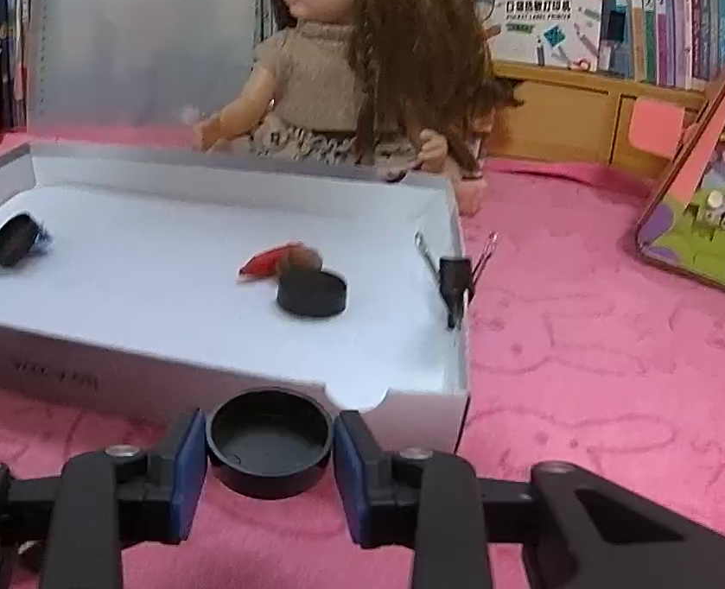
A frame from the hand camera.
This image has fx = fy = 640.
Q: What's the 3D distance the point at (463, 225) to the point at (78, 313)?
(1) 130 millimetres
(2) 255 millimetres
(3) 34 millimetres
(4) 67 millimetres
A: (2) 255 millimetres
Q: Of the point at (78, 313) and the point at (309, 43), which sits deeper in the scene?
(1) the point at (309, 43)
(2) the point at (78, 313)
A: (1) the point at (309, 43)
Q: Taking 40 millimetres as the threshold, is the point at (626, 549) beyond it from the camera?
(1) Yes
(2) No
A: (1) Yes
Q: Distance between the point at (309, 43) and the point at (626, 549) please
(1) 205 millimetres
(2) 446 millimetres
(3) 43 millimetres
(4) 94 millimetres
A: (2) 446 millimetres
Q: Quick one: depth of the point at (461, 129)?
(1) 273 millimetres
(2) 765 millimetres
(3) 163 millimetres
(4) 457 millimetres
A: (4) 457 millimetres
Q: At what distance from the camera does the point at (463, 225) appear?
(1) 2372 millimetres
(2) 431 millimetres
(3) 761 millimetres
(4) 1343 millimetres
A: (2) 431 millimetres
